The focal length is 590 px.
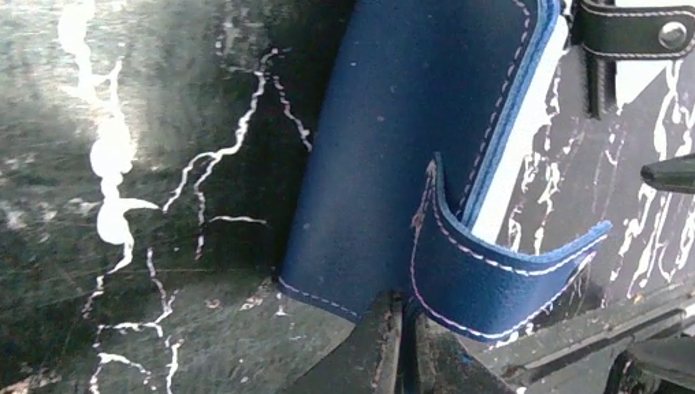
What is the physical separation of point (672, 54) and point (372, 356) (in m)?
0.192

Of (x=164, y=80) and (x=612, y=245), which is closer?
(x=164, y=80)

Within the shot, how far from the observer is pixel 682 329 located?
0.472m

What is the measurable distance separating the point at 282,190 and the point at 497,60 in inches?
2.79

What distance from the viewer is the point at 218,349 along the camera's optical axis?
0.558ft

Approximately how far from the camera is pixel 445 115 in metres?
0.138

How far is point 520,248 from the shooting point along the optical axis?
262 millimetres

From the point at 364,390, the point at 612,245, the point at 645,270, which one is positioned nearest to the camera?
the point at 364,390

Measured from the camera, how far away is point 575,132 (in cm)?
26.6

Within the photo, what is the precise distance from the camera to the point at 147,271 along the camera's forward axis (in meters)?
0.150

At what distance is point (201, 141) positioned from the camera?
15.1cm

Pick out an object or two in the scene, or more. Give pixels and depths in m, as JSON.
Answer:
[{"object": "blue card holder", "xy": [422, 111], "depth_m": 0.142}]

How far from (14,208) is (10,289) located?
1.8 centimetres

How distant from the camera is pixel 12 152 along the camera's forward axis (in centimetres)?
12.6

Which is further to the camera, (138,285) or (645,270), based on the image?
(645,270)

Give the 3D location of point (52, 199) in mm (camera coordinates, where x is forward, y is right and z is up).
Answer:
(133, -62, -1)

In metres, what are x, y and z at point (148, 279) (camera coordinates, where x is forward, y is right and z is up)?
(0.151, -0.048, -0.021)

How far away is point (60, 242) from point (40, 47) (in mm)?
41
